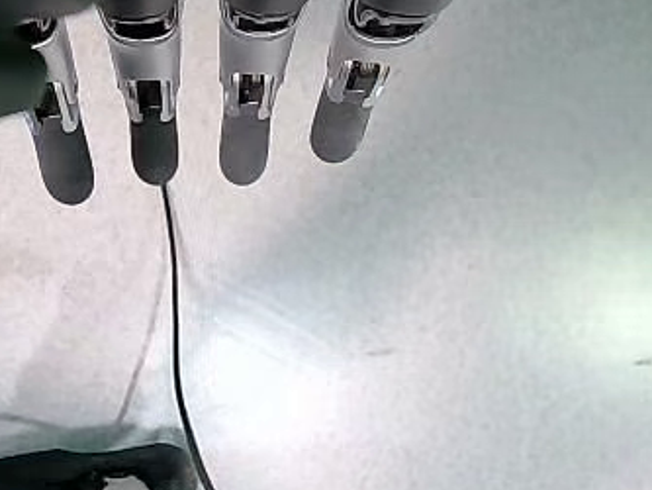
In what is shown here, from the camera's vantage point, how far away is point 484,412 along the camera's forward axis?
2.027ft

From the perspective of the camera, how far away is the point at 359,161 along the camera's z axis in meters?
0.613

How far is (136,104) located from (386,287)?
0.471 m

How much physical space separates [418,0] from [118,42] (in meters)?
0.057

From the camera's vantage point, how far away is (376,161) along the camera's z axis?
2.028 ft

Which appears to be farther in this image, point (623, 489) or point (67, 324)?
point (623, 489)

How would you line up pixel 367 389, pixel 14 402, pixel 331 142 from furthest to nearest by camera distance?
pixel 367 389, pixel 14 402, pixel 331 142

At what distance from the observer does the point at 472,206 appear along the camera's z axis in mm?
646

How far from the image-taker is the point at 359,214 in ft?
1.980

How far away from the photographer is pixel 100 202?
1.701 ft

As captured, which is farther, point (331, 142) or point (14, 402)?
point (14, 402)

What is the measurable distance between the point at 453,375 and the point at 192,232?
277 millimetres

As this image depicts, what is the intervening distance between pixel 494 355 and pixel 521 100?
249mm

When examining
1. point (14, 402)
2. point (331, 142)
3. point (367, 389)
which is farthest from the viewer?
point (367, 389)

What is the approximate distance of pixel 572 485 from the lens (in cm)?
64.2

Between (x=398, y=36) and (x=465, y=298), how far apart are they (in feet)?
1.695

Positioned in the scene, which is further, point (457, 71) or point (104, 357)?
point (457, 71)

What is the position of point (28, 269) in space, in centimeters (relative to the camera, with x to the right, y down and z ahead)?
(-24.7, 1.8, 48.6)

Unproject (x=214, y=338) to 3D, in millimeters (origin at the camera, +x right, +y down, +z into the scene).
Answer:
(-96, 80, 533)

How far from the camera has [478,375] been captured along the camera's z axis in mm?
621

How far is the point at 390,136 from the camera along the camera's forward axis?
2.058 feet

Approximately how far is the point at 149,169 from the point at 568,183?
0.589m

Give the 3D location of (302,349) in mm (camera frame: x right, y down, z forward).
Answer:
(-20, 94, 561)
